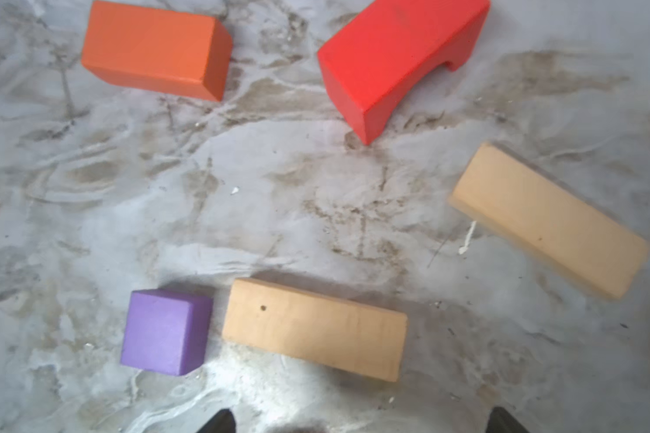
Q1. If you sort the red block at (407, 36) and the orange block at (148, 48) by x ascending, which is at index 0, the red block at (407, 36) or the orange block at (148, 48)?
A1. the orange block

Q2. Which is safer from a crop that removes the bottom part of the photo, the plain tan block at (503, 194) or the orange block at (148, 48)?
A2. the orange block

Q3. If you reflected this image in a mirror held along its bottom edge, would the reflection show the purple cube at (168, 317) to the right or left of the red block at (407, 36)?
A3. left

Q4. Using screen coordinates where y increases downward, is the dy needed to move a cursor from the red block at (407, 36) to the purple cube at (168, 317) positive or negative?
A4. positive

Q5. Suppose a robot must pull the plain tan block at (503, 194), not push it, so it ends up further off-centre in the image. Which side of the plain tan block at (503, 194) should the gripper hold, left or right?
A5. right

